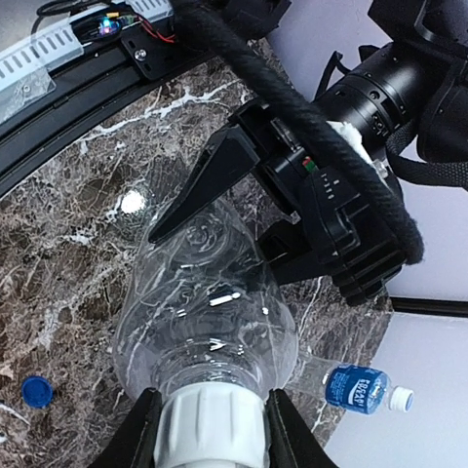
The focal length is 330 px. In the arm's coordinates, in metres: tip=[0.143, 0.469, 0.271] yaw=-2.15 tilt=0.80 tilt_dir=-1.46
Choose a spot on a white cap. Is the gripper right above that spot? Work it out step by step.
White cap: at (213, 423)
Going straight down, the gripper lands at: (213, 403)
Error right in the picture ≈ -0.013 m
Error up in the picture ≈ 0.005 m, after correcting for the viewing angle (in raw pixels, the point is below the landing spot)
Picture right, in the arm's axes = (cos(yaw), sin(yaw)) = (cos(-2.15), sin(-2.15)) = (-0.547, -0.837)
Picture up, in the arm's axes = (-sin(yaw), cos(yaw)) = (0.837, -0.547)
Move = error right × picture right + error up × picture up = -0.013 × (-0.547, -0.837) + 0.005 × (0.837, -0.547) = (0.011, 0.008) m
Target = tip + move = (0.143, 0.469) + (0.011, 0.008) = (0.154, 0.477) m
Distance to move = √(0.011² + 0.008²) = 0.014 m
Lined up (within 0.02 m)? 0.014 < 0.02, so yes
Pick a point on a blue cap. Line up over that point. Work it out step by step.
Blue cap: at (37, 390)
Going straight down, the gripper lands at: (213, 403)
Error right in the picture ≈ -0.024 m
Error up in the picture ≈ -0.096 m, after correcting for the viewing angle (in raw pixels, the point is above the landing spot)
Picture right, in the arm's axes = (cos(yaw), sin(yaw)) = (cos(-2.15), sin(-2.15)) = (-0.547, -0.837)
Picture up, in the arm's axes = (-sin(yaw), cos(yaw)) = (0.837, -0.547)
Move = error right × picture right + error up × picture up = -0.024 × (-0.547, -0.837) + (-0.096) × (0.837, -0.547) = (-0.067, 0.073) m
Target = tip + move = (0.143, 0.469) + (-0.067, 0.073) = (0.076, 0.542) m
Distance to move = √((-0.067)² + 0.073²) = 0.099 m
Lined up to begin with (within 0.02 m)? 0.099 ≥ 0.02, so no
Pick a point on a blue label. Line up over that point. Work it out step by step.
Blue label: at (355, 389)
Going straight down, the gripper lands at: (213, 403)
Error right in the picture ≈ 0.314 m
Error up in the picture ≈ -0.139 m, after correcting for the viewing angle (in raw pixels, the point is above the landing spot)
Picture right, in the arm's axes = (cos(yaw), sin(yaw)) = (cos(-2.15), sin(-2.15)) = (-0.547, -0.837)
Picture up, in the arm's axes = (-sin(yaw), cos(yaw)) = (0.837, -0.547)
Move = error right × picture right + error up × picture up = 0.314 × (-0.547, -0.837) + (-0.139) × (0.837, -0.547) = (-0.288, -0.187) m
Target = tip + move = (0.143, 0.469) + (-0.288, -0.187) = (-0.145, 0.282) m
Distance to move = √((-0.288)² + (-0.187)²) = 0.343 m
Lined up to begin with (within 0.02 m)? 0.343 ≥ 0.02, so no
